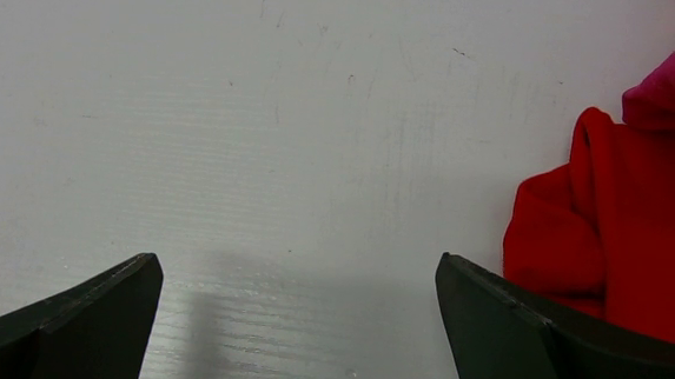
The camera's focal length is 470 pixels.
(1) How far must the fingertips go to be at the orange-red cloth at x=589, y=237 in m? Round it. Reply in plain English.
Solution: About 0.10 m.
